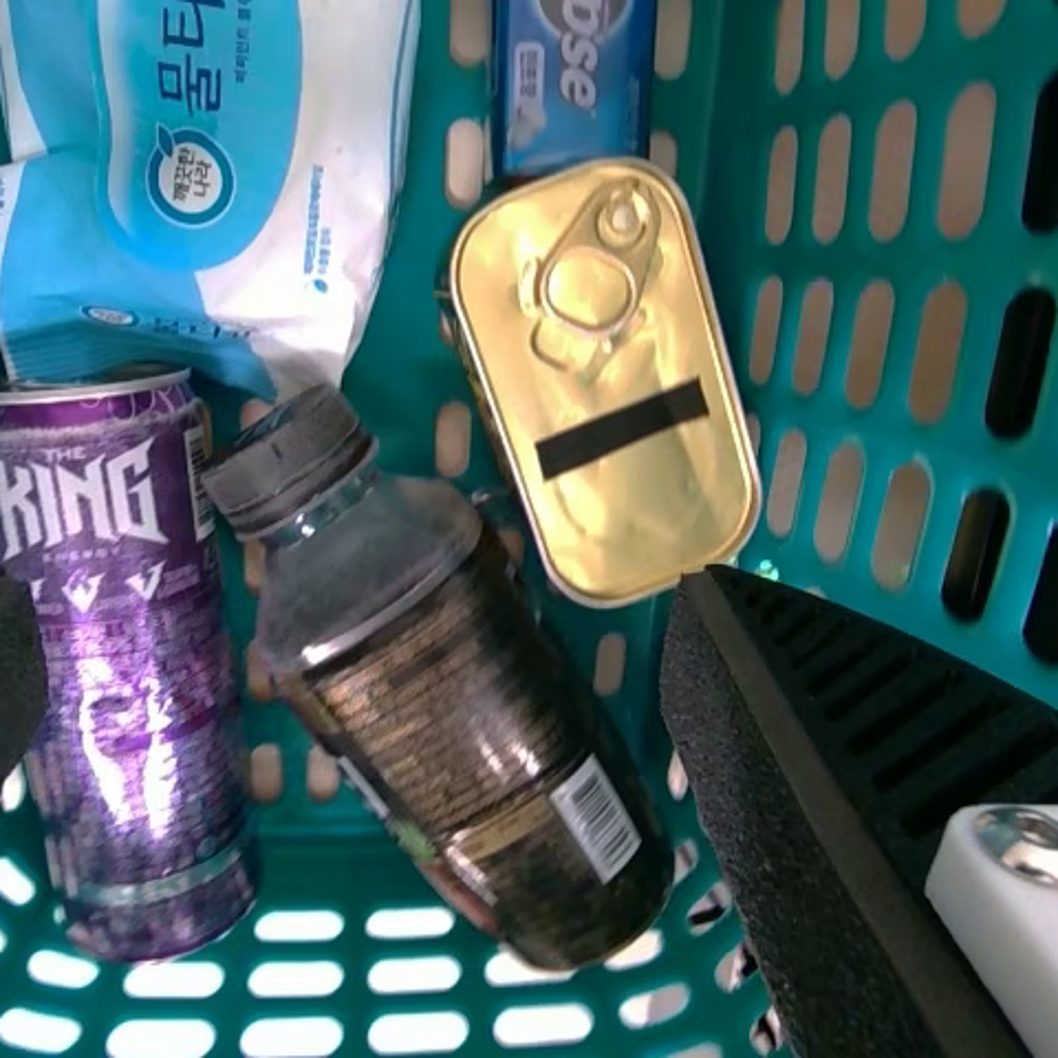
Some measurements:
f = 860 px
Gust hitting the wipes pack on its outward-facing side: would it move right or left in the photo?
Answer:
right
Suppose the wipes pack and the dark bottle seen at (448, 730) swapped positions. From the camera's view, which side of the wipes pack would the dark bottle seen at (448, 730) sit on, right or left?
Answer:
left
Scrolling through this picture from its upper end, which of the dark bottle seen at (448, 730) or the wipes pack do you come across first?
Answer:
the wipes pack
